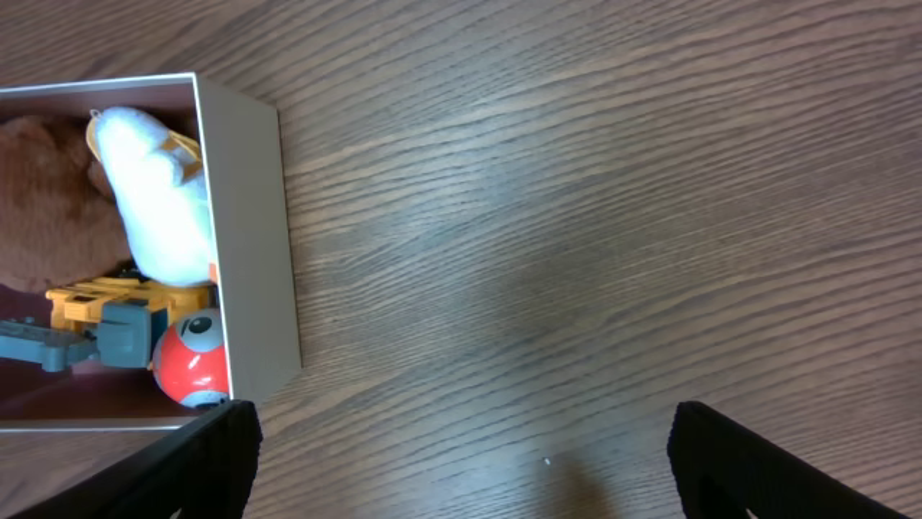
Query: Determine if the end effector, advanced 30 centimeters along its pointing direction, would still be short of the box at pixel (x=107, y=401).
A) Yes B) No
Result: B
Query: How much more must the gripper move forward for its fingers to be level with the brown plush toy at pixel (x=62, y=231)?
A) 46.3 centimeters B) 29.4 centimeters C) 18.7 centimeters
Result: C
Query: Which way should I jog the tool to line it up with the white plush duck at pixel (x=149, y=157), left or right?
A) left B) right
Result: A
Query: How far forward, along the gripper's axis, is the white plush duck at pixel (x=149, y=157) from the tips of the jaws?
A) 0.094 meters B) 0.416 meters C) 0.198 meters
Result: C
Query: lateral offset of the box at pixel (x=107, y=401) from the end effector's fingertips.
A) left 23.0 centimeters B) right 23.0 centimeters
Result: A
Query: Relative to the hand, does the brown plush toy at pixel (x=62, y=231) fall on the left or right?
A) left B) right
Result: A
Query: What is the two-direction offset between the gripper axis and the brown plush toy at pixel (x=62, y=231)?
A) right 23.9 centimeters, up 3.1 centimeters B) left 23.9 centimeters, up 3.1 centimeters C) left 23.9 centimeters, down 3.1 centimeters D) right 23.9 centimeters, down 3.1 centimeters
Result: C
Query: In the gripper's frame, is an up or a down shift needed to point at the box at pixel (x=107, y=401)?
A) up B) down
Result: B
